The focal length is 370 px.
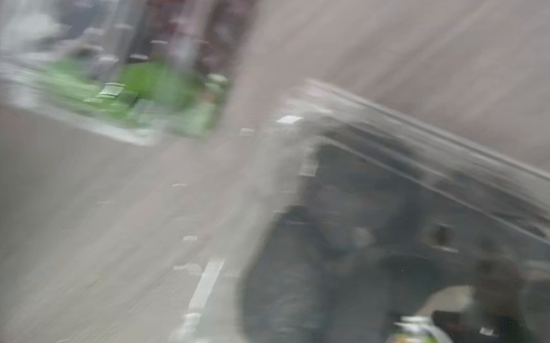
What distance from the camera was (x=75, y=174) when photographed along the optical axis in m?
0.374

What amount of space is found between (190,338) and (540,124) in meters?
0.264

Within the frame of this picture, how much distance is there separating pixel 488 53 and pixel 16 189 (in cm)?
42.7

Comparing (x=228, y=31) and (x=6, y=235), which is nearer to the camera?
(x=228, y=31)

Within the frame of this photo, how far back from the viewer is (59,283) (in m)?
0.358

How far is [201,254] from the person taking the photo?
0.289 meters

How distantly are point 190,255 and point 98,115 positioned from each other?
0.107 m

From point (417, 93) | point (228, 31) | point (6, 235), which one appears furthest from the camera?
point (6, 235)

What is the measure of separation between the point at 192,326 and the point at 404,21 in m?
0.246

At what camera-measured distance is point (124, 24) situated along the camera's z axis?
0.244 metres

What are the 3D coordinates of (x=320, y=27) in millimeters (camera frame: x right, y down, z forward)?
(35, -98, 270)

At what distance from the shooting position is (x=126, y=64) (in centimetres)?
24.0

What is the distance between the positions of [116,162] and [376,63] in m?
0.232

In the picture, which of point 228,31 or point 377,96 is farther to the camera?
point 228,31

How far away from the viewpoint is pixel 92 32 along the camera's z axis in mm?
255

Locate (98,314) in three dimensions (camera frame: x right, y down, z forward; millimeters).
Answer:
(-132, 105, 330)

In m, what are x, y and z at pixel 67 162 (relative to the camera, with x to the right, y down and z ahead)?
(-0.178, -0.008, 0.382)

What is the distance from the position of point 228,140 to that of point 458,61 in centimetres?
17.2

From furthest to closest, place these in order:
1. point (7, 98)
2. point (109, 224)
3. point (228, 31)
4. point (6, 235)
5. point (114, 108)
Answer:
point (7, 98) > point (6, 235) > point (109, 224) > point (228, 31) > point (114, 108)

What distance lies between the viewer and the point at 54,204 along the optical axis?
380 mm

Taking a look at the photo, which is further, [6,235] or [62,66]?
[6,235]

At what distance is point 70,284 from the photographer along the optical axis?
0.352m

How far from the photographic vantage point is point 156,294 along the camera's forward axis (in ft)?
0.997
